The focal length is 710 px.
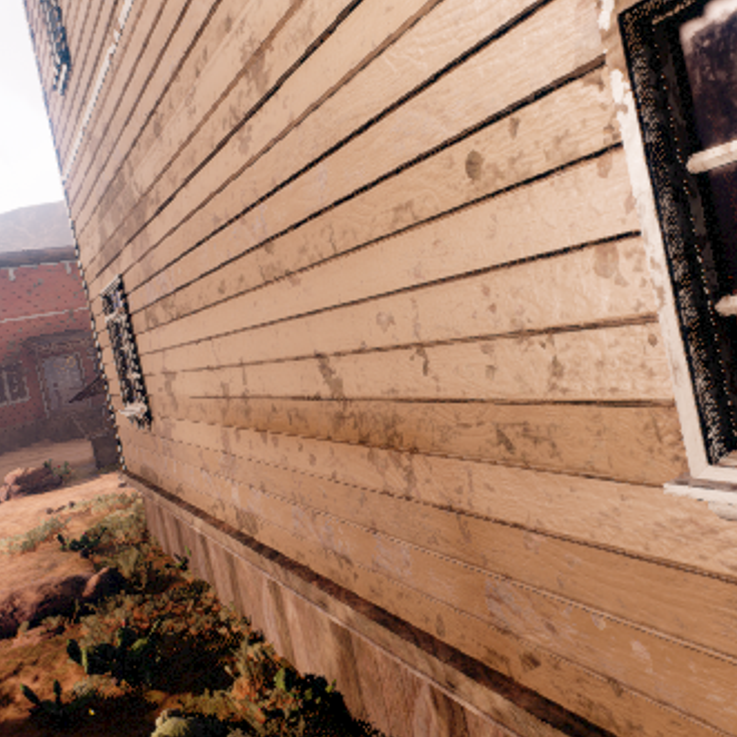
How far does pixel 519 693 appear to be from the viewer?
2538 mm

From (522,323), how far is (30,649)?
661 centimetres

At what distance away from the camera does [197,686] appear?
543 cm

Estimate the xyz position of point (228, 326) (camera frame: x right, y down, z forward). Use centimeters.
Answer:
(-91, -29, 465)

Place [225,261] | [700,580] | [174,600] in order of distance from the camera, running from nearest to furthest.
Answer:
[700,580] → [225,261] → [174,600]

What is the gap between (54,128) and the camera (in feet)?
30.7

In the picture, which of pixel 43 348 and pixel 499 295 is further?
pixel 43 348

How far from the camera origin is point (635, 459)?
1.88m

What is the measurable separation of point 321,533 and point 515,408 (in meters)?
2.01

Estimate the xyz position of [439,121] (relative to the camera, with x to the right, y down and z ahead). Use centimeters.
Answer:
(23, -81, 226)

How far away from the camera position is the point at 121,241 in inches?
279

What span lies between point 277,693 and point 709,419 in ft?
13.6

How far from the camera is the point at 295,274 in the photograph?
141 inches

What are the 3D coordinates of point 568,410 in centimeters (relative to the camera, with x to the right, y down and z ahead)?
(59, 12, 207)

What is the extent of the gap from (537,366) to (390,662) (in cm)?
233

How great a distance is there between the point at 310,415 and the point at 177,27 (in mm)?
2582

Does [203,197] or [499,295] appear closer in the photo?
[499,295]

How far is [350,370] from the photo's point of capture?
3252 millimetres

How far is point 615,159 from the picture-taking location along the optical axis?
1.71 metres

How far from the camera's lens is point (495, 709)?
8.52 ft

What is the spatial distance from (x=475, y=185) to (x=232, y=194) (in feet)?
7.40

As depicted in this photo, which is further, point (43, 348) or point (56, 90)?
point (43, 348)

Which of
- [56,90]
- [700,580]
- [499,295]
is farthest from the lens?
[56,90]
